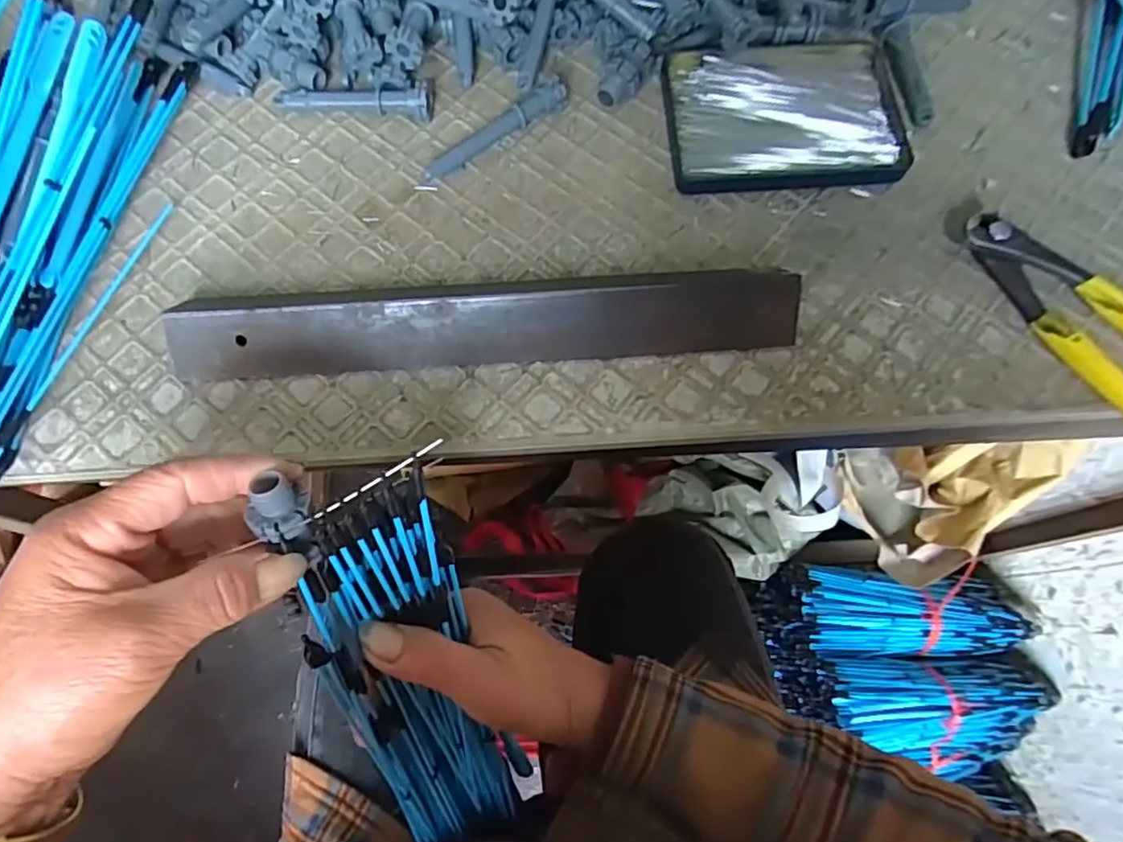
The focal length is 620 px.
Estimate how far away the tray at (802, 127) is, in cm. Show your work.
Edge pixels: (667, 124), (902, 111)
Real size: about 13.8 cm
Apparent size = sqrt((902 - 667)^2 + (124 - 111)^2) = 235 px
Depth = focal length * real size / apparent size = 620 * 13.8 / 235 = 36.4 cm
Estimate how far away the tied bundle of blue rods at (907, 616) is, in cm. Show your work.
Edge pixels: (751, 607), (1032, 622)
Real size: about 40.1 cm
Apparent size = sqrt((1032 - 751)^2 + (622 - 607)^2) = 281 px
Depth = focal length * real size / apparent size = 620 * 40.1 / 281 = 88.5 cm
